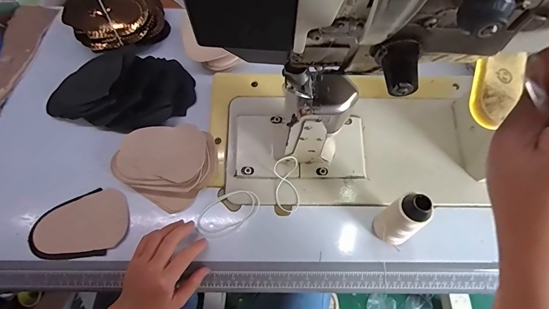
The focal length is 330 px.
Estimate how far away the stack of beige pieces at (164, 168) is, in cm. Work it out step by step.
Edge pixels: (129, 133), (207, 185)
True size ≈ 14.0 cm
Apparent size = √((207 − 129)² + (185 − 133)²) = 94 px
Depth = focal length × true size ÷ apparent size = 330 × 14.0 ÷ 94 = 49.1 cm
